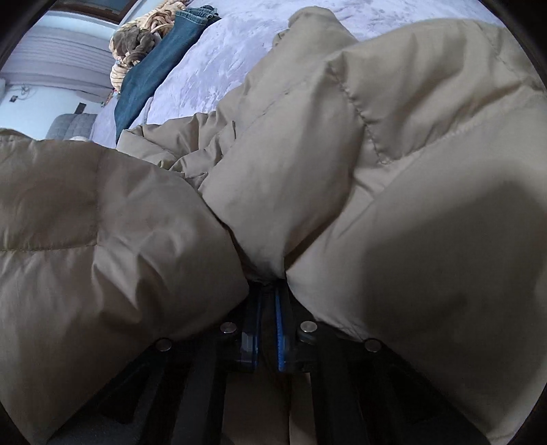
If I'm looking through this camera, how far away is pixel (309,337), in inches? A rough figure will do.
I'd say 3 inches.
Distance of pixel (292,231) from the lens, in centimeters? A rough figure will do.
Somewhere near 10 centimeters.
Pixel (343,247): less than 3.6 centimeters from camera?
No.
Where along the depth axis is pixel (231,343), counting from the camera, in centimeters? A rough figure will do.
It's 7 centimeters away.
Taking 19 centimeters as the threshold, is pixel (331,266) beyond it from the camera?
No.
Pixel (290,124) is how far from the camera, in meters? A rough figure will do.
About 0.08 meters.
